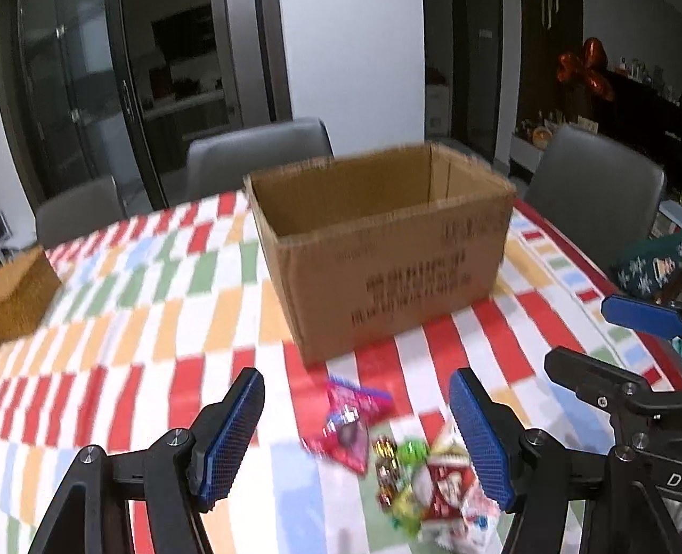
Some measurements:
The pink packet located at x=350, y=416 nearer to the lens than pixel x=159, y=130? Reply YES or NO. YES
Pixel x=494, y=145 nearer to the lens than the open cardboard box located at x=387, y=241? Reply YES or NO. NO
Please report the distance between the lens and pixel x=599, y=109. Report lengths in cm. around 179.0 cm
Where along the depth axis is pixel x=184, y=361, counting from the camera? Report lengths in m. around 0.336 m
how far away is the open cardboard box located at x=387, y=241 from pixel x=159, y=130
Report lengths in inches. around 139.3 in
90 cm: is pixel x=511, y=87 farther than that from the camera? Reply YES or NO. YES
